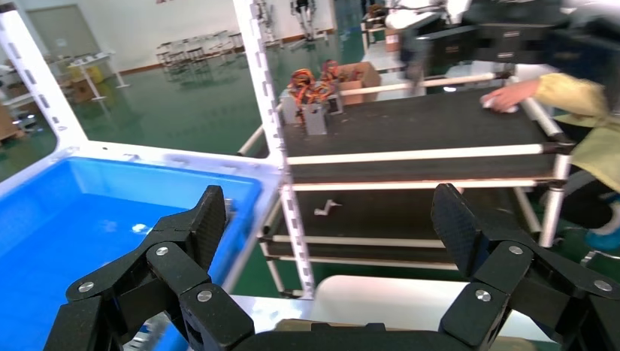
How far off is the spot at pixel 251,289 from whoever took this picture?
It's 1665 mm away.
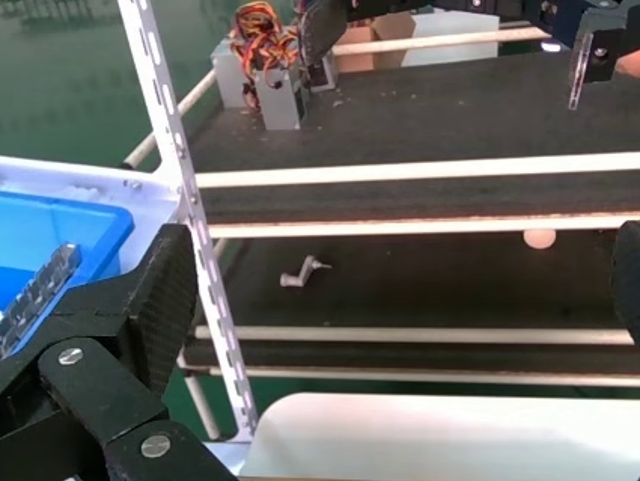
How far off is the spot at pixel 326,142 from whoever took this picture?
It's 1352 mm away.
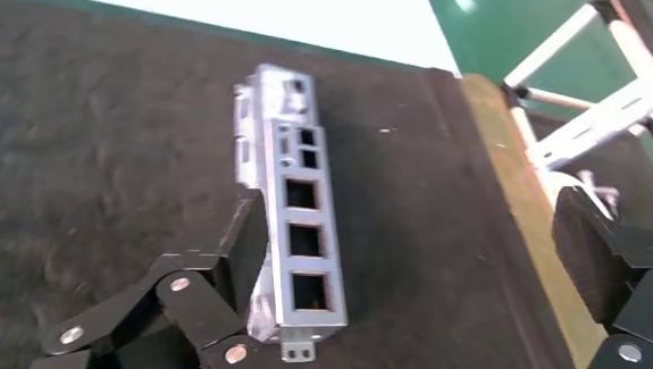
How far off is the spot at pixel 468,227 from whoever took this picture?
It's 320 mm away.
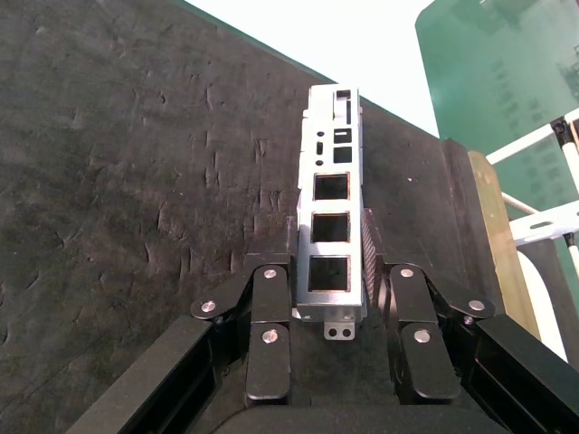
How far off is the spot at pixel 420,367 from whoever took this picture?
It's 83 mm away.
